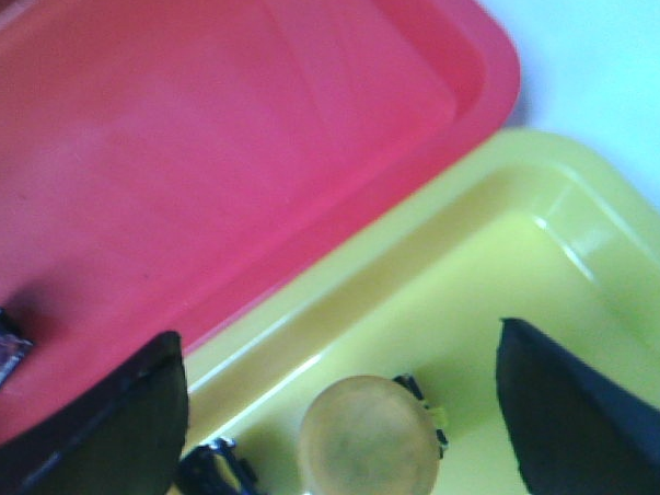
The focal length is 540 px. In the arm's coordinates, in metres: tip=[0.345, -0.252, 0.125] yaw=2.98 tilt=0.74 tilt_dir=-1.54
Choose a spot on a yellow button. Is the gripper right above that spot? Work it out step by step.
Yellow button: at (367, 435)
Spot straight below the gripper: (374, 381)
Error right in the picture ≈ -0.003 m
Error up in the picture ≈ -0.014 m
Picture right, in the arm's axes = (cos(yaw), sin(yaw)) = (cos(2.98), sin(2.98)) = (-0.987, 0.161)
Picture up, in the arm's axes = (-sin(yaw), cos(yaw)) = (-0.161, -0.987)
Move = error right × picture right + error up × picture up = -0.003 × (-0.987, 0.161) + (-0.014) × (-0.161, -0.987) = (0.005, 0.013) m
Target = tip + move = (0.345, -0.252) + (0.005, 0.013) = (0.350, -0.239) m
Distance to move = √(0.005² + 0.013²) = 0.014 m
Lined up (within 0.02 m)? 0.014 < 0.02, so yes
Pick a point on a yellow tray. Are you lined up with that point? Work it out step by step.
Yellow tray: at (558, 244)
Spot straight below the gripper: (374, 381)
Error right in the picture ≈ 0.069 m
Error up in the picture ≈ 0.057 m
Picture right, in the arm's axes = (cos(yaw), sin(yaw)) = (cos(2.98), sin(2.98)) = (-0.987, 0.161)
Picture up, in the arm's axes = (-sin(yaw), cos(yaw)) = (-0.161, -0.987)
Move = error right × picture right + error up × picture up = 0.069 × (-0.987, 0.161) + 0.057 × (-0.161, -0.987) = (-0.077, -0.045) m
Target = tip + move = (0.345, -0.252) + (-0.077, -0.045) = (0.268, -0.297) m
Distance to move = √((-0.077)² + (-0.045)²) = 0.089 m
Lined up (within 0.02 m)? 0.089 ≥ 0.02, so no
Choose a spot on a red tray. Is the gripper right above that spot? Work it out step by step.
Red tray: at (209, 134)
Spot straight below the gripper: (374, 381)
Error right in the picture ≈ -0.087 m
Error up in the picture ≈ 0.127 m
Picture right, in the arm's axes = (cos(yaw), sin(yaw)) = (cos(2.98), sin(2.98)) = (-0.987, 0.161)
Picture up, in the arm's axes = (-sin(yaw), cos(yaw)) = (-0.161, -0.987)
Move = error right × picture right + error up × picture up = -0.087 × (-0.987, 0.161) + 0.127 × (-0.161, -0.987) = (0.065, -0.139) m
Target = tip + move = (0.345, -0.252) + (0.065, -0.139) = (0.410, -0.391) m
Distance to move = √(0.065² + (-0.139)²) = 0.153 m
Lined up (within 0.02 m)? 0.153 ≥ 0.02, so no
